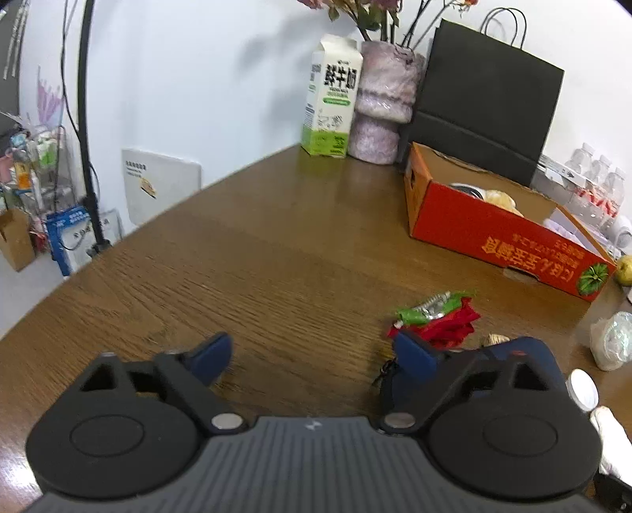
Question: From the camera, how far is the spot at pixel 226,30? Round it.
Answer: It's roughly 0.58 metres from the lens.

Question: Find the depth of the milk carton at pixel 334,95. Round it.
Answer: Around 0.46 metres.

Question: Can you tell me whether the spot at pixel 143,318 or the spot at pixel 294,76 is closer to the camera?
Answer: That would be the spot at pixel 143,318.

